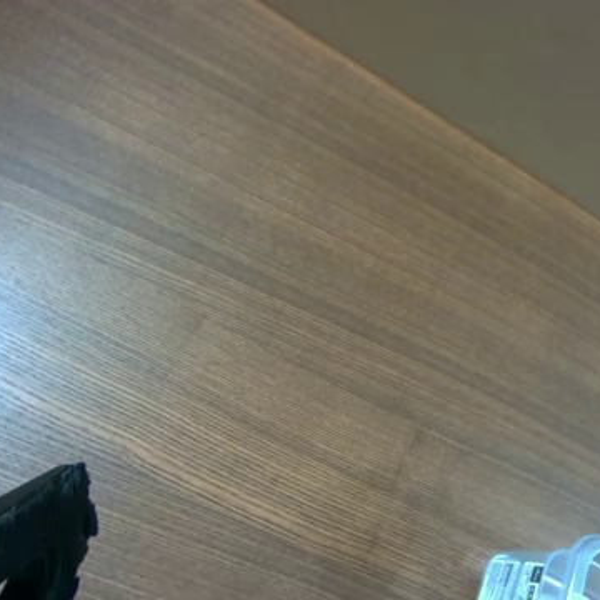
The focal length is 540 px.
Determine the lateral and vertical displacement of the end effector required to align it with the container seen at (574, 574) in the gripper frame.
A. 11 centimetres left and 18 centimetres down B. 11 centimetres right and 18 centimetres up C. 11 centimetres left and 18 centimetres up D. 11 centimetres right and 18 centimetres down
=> D. 11 centimetres right and 18 centimetres down
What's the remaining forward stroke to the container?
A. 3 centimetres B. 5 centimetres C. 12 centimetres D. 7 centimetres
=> C. 12 centimetres
